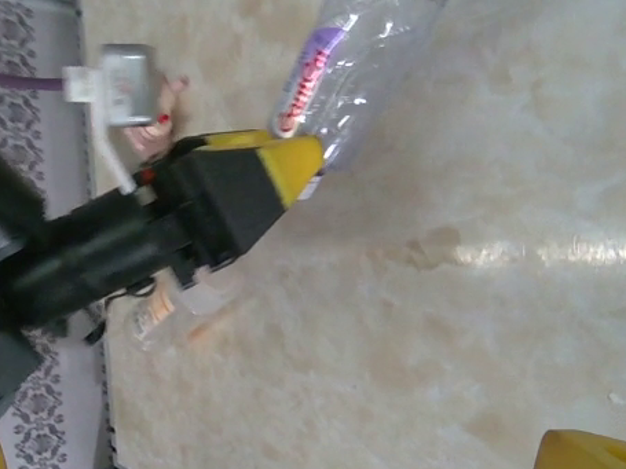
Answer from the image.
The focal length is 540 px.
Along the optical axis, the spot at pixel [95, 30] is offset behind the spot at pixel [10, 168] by 417 mm.
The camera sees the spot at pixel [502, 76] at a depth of 323 mm.
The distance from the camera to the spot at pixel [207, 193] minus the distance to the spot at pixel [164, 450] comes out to -339 mm.
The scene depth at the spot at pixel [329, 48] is 283 mm.
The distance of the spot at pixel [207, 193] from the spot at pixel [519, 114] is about 182 mm.
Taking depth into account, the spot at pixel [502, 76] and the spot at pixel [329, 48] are 109 mm apart.
